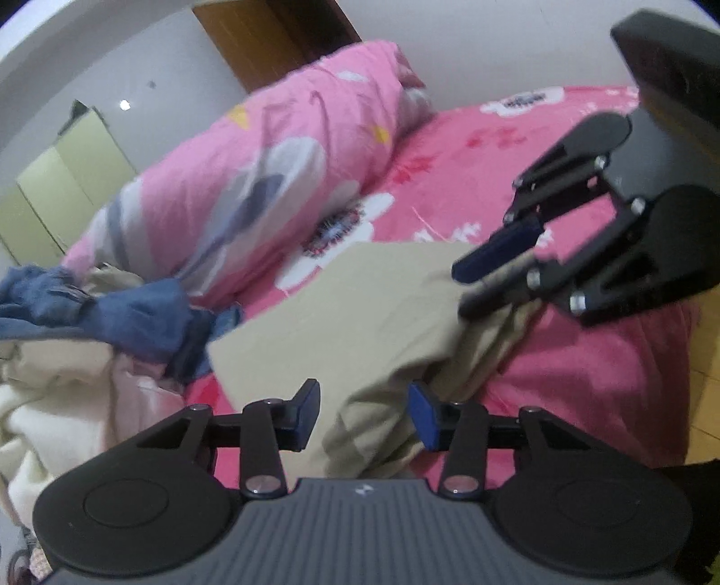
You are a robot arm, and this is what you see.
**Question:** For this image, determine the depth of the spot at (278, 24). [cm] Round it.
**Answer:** about 216cm

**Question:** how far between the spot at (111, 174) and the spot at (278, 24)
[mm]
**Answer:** about 1969mm

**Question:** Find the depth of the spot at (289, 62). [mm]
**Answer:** about 2331mm

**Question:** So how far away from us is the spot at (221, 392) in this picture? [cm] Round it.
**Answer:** about 38cm

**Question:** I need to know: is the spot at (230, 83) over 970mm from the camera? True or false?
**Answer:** true

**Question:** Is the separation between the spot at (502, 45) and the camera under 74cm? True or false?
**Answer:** false

